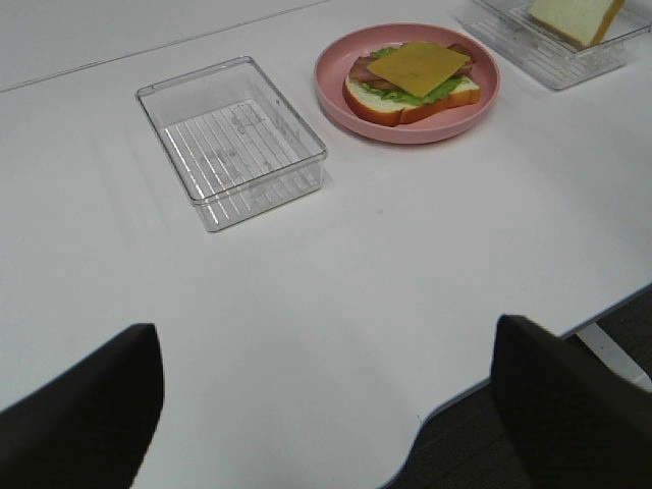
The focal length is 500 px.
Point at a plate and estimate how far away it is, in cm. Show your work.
Location: (336, 60)
Edge pixels: (316, 83), (499, 83)
Size in pixels = 499 − 316 = 183 px
Real size ≈ 20.5 cm
Distance from the camera = focal length × real size / size in pixels = 500 × 20.5 / 183 = 56.0 cm
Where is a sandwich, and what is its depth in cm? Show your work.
Location: (403, 84)
Edge pixels: (343, 95), (470, 71)
Size in pixels = √((470 − 343)² + (95 − 71)²) = 129 px
Real size ≈ 14.8 cm
Distance from the camera = focal length × real size / size in pixels = 500 × 14.8 / 129 = 57.4 cm
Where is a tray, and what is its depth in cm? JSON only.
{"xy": [246, 155], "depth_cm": 53.4}
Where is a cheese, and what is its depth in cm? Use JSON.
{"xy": [418, 66], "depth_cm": 56.7}
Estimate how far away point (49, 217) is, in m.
0.483
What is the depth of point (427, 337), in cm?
39.1
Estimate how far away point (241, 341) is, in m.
0.392
